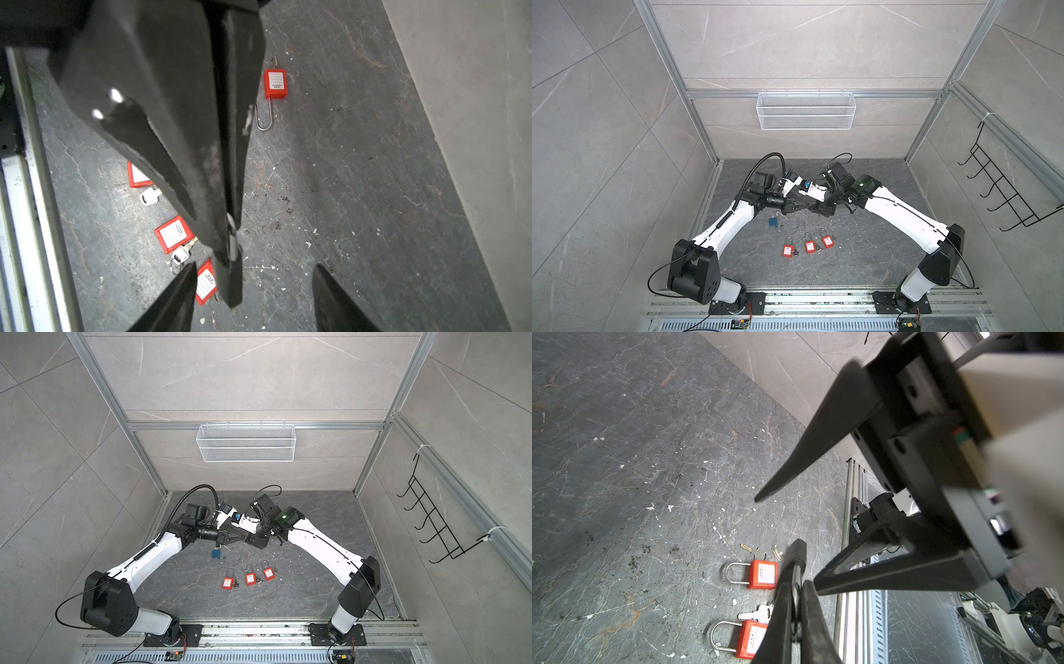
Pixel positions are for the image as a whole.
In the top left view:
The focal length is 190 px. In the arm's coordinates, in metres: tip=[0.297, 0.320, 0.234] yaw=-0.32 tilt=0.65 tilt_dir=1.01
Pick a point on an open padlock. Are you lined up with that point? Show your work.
Open padlock: pixel (275, 83)
Spot straight below the gripper: (228, 221)
Gap right in the image ~ 0.078 m
Gap up in the image ~ 0.227 m
Image right, in the arm's axes = (cos(yaw), sin(yaw)) = (cos(-0.32), sin(-0.32)) = (0.949, -0.315)
Image up, in the arm's axes = (-sin(yaw), cos(yaw)) = (0.315, 0.949)
Move = gap right * image right + gap up * image up = 0.078 * (0.949, -0.315) + 0.227 * (0.315, 0.949) = (0.146, 0.191) m
Target = tip + move = (0.297, 0.320) + (0.146, 0.191) = (0.443, 0.511) m
Length of the move = sqrt(0.146**2 + 0.191**2) = 0.240 m
Lined up (within 0.02 m)? 0.240 >= 0.02, so no
